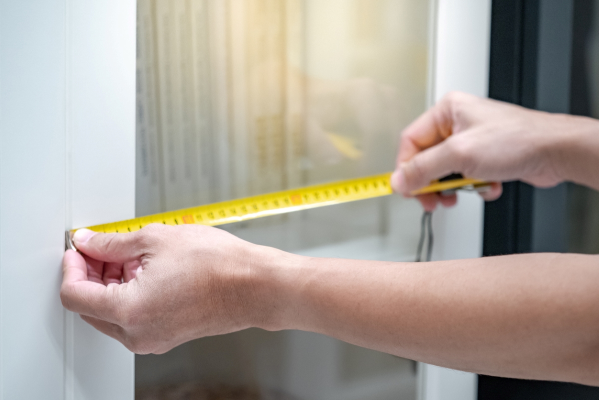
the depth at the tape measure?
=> About 43.8 centimeters
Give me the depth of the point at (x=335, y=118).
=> About 48.6 centimeters
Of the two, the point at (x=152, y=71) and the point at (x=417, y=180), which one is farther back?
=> The point at (x=417, y=180)
